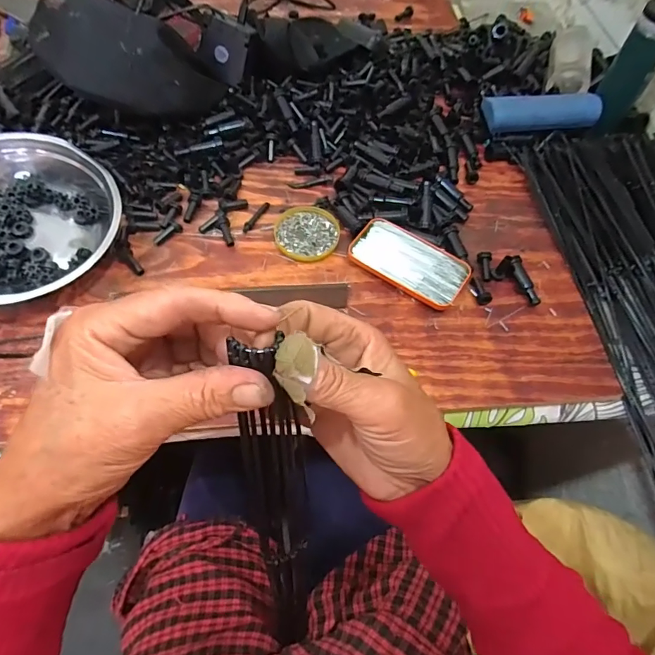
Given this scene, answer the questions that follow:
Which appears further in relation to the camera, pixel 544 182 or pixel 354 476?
pixel 544 182

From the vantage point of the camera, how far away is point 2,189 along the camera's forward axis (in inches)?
21.51

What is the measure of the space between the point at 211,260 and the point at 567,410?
0.464 meters

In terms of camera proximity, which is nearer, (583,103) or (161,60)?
(161,60)

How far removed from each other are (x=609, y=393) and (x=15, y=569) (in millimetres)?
554

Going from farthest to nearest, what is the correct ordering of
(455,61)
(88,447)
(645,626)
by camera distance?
(455,61) → (645,626) → (88,447)

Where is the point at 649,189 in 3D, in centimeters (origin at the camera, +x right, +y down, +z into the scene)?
(44.9, -19.2, 61.0)

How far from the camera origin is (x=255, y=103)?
0.657 m

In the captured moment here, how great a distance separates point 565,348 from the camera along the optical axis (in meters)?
0.522

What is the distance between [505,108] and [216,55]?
0.432 metres

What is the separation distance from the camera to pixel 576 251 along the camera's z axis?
59.1cm

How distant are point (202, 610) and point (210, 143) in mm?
598

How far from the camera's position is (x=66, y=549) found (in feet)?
0.685

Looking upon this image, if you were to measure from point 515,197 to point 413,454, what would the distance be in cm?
55.1

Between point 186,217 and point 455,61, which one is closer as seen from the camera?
point 186,217

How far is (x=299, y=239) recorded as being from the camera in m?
0.571

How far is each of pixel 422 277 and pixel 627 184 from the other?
0.349 meters

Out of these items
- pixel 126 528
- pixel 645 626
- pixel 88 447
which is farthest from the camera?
pixel 126 528

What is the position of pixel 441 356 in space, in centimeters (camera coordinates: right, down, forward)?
(13.2, 3.3, 50.7)

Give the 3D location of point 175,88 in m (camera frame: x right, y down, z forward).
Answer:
(-0.211, -0.331, 0.604)

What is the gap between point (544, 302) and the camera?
0.547m

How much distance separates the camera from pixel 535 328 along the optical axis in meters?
0.532

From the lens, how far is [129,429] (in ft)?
0.581
